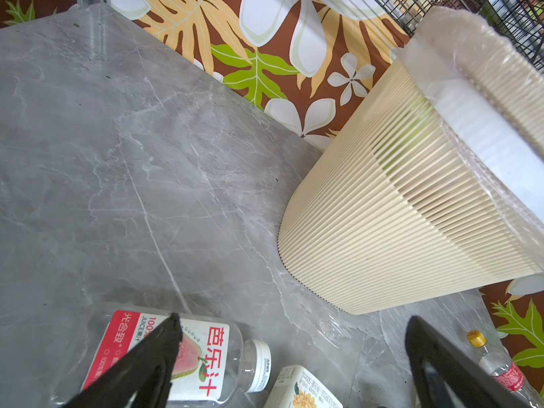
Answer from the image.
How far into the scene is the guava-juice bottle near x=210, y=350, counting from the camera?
Approx. 0.199 metres
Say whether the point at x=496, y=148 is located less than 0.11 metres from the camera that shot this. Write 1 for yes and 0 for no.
0
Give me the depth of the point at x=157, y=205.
Approx. 0.293 metres
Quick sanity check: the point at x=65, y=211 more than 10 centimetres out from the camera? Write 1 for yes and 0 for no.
1
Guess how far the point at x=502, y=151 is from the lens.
Approx. 0.136 metres
